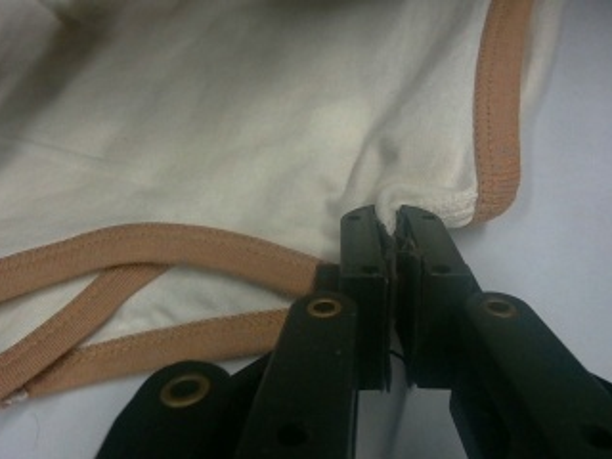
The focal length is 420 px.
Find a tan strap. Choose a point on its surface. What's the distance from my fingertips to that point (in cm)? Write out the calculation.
Where the fingertips would meet: at (383, 257), depth ~ 11.4 cm
Tan strap: at (498, 73), depth ~ 11.6 cm
Forward = object depth - fingertip depth = 11.6 - 11.4 = 0.2 cm
Right of the fingertips ~ 3.2 cm
Down from the fingertips ~ -5.1 cm
Total distance = sqrt(forward**2 + right**2 + down**2) = sqrt(0.2**2 + 3.2**2 + (-5.1)**2) = 6.0 cm
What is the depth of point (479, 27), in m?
0.125
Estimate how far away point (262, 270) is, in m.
0.098
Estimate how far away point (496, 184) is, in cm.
9.9
